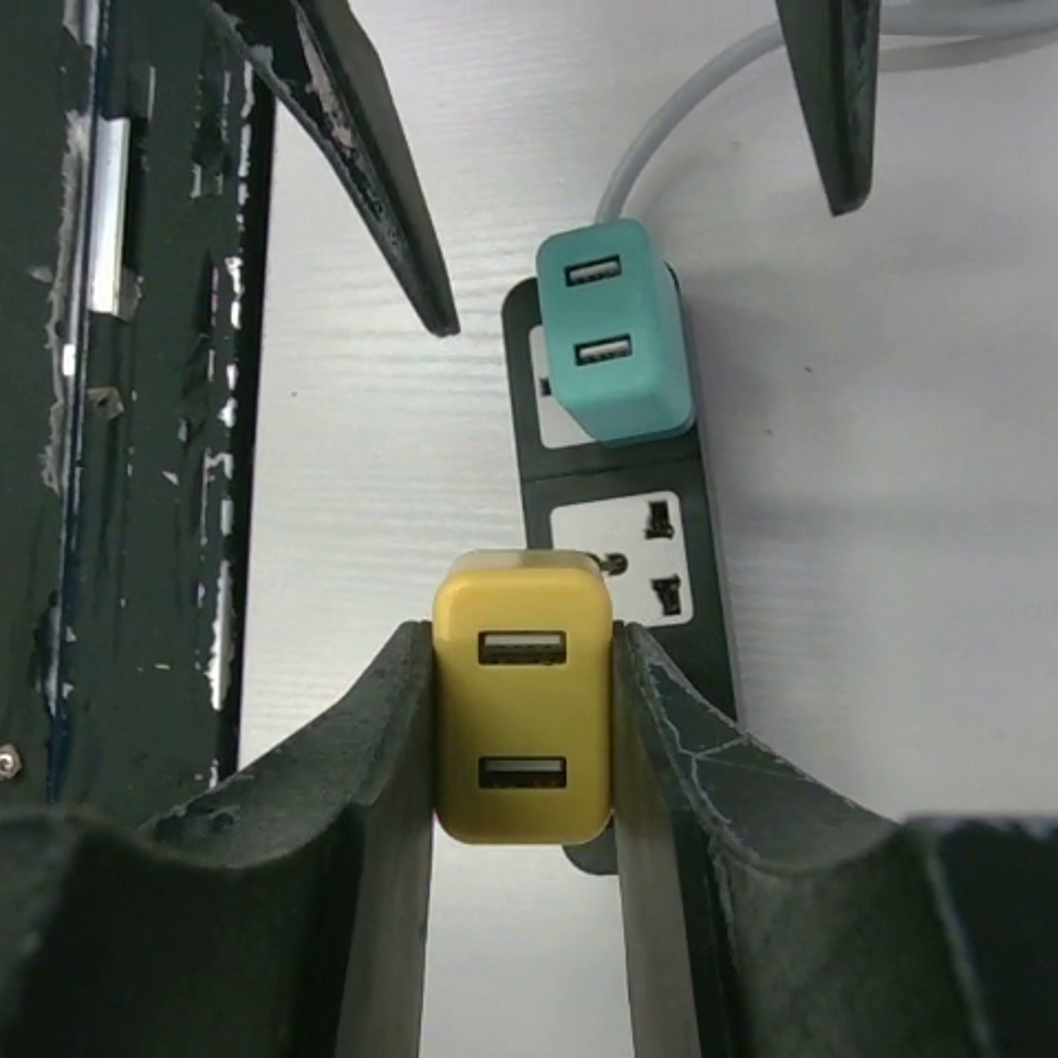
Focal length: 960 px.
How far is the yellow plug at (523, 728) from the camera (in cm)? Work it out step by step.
Real size: about 4.2 cm
Opposite edges: (523, 552), (523, 843)
Size in the image = 843 - 552 = 291 px
Distance from the camera = focal length * real size / size in the image = 960 * 4.2 / 291 = 13.9 cm
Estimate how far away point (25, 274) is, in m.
0.334
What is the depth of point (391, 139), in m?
0.168
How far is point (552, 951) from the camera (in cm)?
27.2
